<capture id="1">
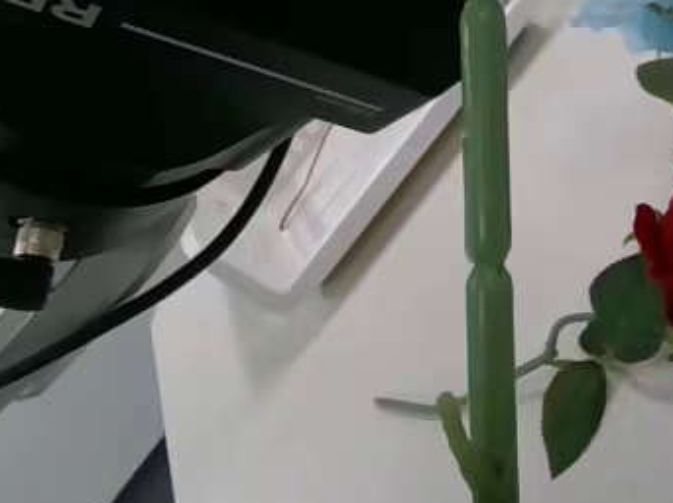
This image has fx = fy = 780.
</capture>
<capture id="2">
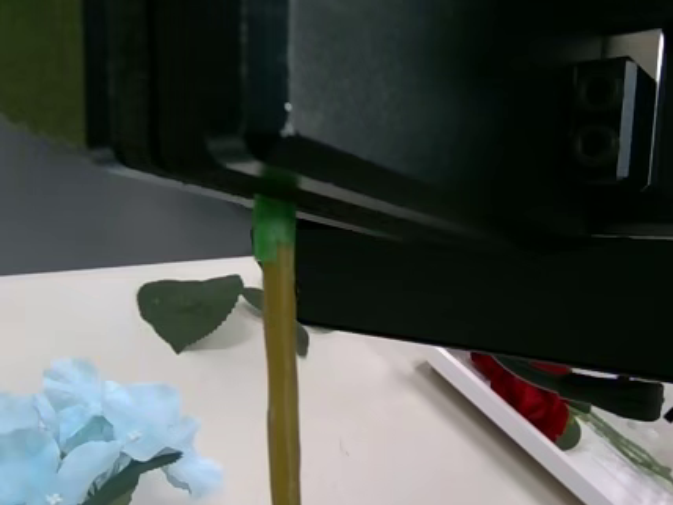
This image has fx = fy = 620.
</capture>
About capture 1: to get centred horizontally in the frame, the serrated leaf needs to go left.
